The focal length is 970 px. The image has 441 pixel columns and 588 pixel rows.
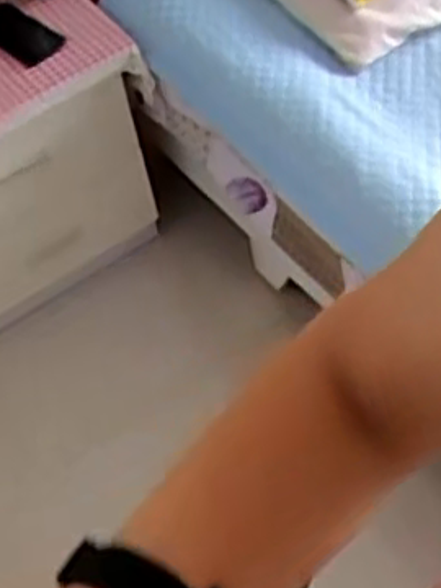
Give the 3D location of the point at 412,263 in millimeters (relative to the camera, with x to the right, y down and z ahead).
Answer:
(77, -12, 388)

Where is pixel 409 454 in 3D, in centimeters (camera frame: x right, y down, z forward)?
(7.5, 6.4, 39.6)

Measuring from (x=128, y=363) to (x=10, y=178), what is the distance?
1.538 ft

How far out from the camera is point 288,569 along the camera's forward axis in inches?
15.77

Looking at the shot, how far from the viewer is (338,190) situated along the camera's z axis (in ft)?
4.451

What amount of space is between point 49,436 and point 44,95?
658 millimetres

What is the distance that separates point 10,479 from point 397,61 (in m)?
0.973

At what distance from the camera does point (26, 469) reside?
176.1cm

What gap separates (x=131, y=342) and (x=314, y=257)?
1.790ft

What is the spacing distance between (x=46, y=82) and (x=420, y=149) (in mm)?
556

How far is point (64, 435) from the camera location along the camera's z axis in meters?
1.785

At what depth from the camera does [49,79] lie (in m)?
1.429

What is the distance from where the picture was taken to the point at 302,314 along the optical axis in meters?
1.670

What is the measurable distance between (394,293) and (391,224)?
37.37 inches

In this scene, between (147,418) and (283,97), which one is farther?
(147,418)

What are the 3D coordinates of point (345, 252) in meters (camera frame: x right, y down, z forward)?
(0.175, -0.059, 1.365)

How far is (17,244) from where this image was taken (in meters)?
1.625

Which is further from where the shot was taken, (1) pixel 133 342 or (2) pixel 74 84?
(1) pixel 133 342

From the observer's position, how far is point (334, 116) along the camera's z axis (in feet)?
4.303

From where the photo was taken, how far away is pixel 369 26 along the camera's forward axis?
1.439 meters

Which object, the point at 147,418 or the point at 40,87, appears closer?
the point at 40,87
